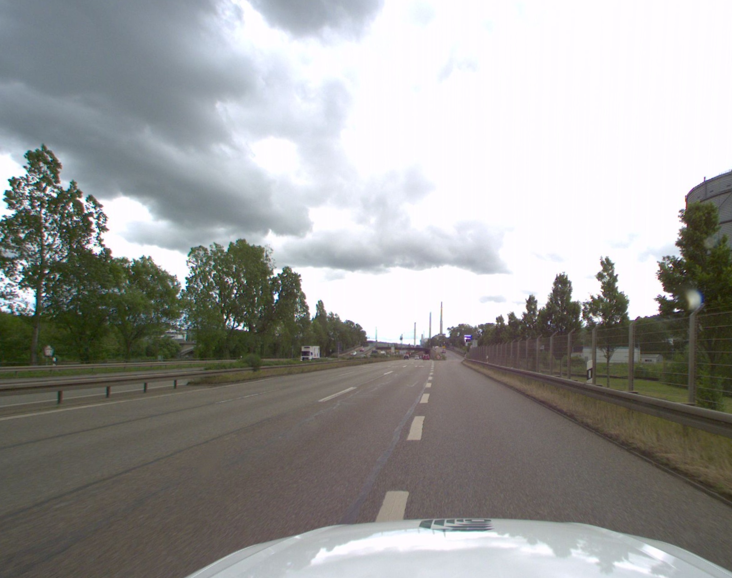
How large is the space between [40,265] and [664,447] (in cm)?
5177

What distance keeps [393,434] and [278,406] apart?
20.5ft

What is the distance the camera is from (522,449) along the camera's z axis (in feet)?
20.2

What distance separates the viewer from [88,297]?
46.6 metres

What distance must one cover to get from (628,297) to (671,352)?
12.7m

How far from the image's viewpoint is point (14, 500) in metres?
5.18

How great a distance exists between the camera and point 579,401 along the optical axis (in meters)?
10.3

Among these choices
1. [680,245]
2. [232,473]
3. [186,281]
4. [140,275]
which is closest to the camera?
[232,473]

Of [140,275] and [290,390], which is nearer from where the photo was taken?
[290,390]

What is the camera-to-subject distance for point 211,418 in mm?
11343

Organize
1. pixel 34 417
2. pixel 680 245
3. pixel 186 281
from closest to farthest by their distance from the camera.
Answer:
pixel 680 245 → pixel 34 417 → pixel 186 281

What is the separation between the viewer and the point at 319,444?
7.43 metres

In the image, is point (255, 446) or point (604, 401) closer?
point (255, 446)

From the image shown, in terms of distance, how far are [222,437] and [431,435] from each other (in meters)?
3.89

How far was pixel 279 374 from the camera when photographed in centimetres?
3172

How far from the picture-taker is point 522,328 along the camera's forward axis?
34.6 metres

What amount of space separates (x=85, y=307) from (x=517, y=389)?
143 feet

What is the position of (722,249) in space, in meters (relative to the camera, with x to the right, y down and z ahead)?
(9.35, -1.13, 10.26)

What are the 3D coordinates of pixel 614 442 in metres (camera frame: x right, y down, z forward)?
(4.04, 2.43, 6.29)

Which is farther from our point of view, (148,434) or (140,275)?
(140,275)

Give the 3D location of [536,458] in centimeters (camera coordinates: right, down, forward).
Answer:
(246, 238, 575)

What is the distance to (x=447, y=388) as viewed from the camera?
712 inches

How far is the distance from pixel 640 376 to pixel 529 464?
5016mm
